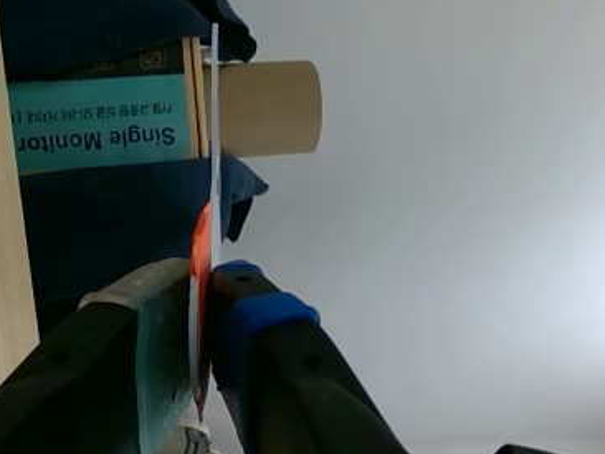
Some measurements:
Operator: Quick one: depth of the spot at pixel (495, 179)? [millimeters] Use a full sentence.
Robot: Along the camera's viewing axis, the spot at pixel (495, 179) is 1237 mm out.
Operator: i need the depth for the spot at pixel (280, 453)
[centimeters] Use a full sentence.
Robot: The z-distance from the camera to the spot at pixel (280, 453) is 8.8 cm.
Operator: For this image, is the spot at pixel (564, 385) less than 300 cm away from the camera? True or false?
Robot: True
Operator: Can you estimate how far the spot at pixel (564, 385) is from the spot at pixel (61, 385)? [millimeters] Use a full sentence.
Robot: The spot at pixel (564, 385) lies at a distance from the spot at pixel (61, 385) of about 2093 mm.
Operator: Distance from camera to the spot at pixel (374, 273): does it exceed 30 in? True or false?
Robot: True
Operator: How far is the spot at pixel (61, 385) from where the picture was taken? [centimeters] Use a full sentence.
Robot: From the lens, the spot at pixel (61, 385) is about 7.7 cm away.
